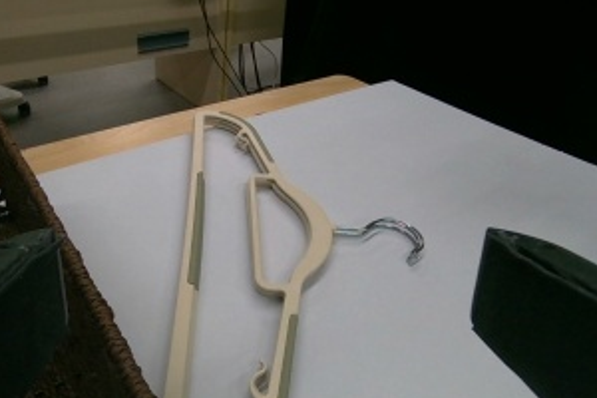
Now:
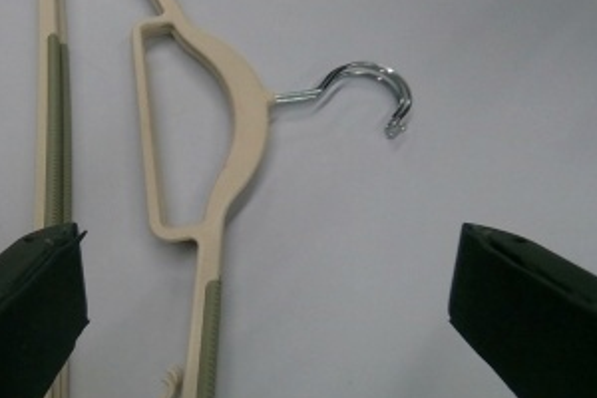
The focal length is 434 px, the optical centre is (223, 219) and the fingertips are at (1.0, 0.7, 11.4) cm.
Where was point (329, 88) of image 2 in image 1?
[370, 231]
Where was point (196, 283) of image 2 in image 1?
[282, 316]
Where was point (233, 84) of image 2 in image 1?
[311, 216]
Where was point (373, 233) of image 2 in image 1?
[398, 314]
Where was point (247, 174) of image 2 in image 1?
[318, 264]
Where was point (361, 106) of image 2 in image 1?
[390, 245]
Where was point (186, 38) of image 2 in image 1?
[282, 188]
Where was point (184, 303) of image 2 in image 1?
[272, 328]
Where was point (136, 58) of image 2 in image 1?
[251, 194]
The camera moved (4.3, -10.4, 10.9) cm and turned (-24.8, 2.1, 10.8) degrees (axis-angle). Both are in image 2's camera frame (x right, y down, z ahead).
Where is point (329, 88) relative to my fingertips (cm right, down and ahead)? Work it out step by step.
Match in image 1: (370, 231)
Lens distortion: small
Corrected for the turn = (370, 231) rotated by (24.8, -2.1, -10.8) degrees = (347, 5)
Parallax in y = 5 − 88 = -83 px
Pixels from centre = 5 − 219 = -214 px
Depth = (focal length × move down − pixels from centre × move ahead) / parallax = (434 × (-10.4) − (-214) × 10.9) / (-83) = (-4513.6 − (-2332.6)) / (-83) = -2181 / (-83) = 26.3 cm
Right of the camera = (x − centre x) × depth / focal length = (329 − 223) × 26.3 / 434 = 6.4 cm
Down from the camera = (y − centre y) × depth / focal length = (88 − 219) × 26.3 / 434 = -7.9 cm
From the fingertips = (right, down, depth) − fingertips = (6.4, -7.9, 26.3) − (1.0, 0.7, 11.4) = (5.4, -8.6, 14.9) cm
Between the fingers? no
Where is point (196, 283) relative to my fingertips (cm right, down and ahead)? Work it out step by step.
Match in image 1: (282, 316)
Lens distortion: small
Corrected for the turn = (282, 316) rotated by (24.8, -2.1, -10.8) degrees = (265, 115)
Parallax in y = 115 − 283 = -168 px
Pixels from centre = 115 − 219 = -104 px
Depth = (focal length × move down − pixels from centre × move ahead) / parallax = (434 × (-10.4) − (-104) × 10.9) / (-168) = (-4513.6 − (-1133.6)) / (-168) = -3380 / (-168) = 20.1 cm
Right of the camera = (x − centre x) × depth / focal length = (196 − 223) × 20.1 / 434 = -1.3 cm
Down from the camera = (y − centre y) × depth / focal length = (283 − 219) × 20.1 / 434 = 3.0 cm
From the fingertips = (right, down, depth) − fingertips = (-1.3, 3.0, 20.1) − (1.0, 0.7, 11.4) = (-2.3, 2.3, 8.7) cm
Between the fingers? no
